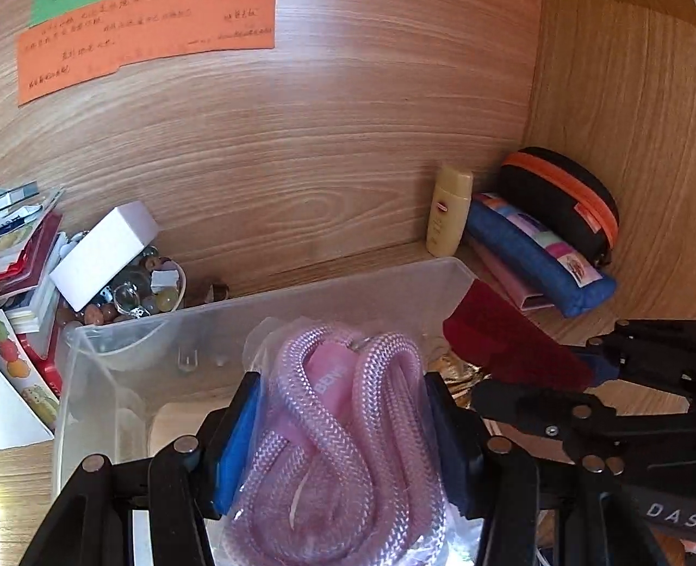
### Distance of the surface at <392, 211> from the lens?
The camera is 35.9 centimeters from the surface at <392, 211>.

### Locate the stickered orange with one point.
I can't see the stickered orange here.

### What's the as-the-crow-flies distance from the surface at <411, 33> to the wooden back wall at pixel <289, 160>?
Around 16.9 centimeters.

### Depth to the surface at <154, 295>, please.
Estimated at 20.7 centimeters.

